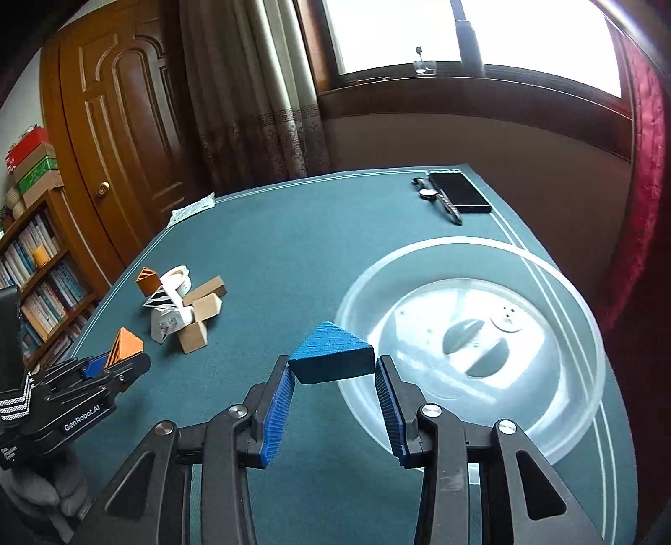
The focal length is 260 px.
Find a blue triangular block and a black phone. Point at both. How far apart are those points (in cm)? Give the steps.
Blue triangular block: at (331, 354), depth: about 11.5 cm
Black phone: at (462, 193), depth: about 37.2 cm
Difference across the image: about 28.8 cm
Depth difference = 37.2 - 11.5 = 25.7 cm
Total distance = sqrt(difference across the image^2 + depth difference^2) = sqrt(28.8^2 + 25.7^2) = 38.6 cm
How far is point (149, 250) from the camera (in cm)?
48.3
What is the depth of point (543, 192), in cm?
47.0
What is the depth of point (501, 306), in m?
0.209
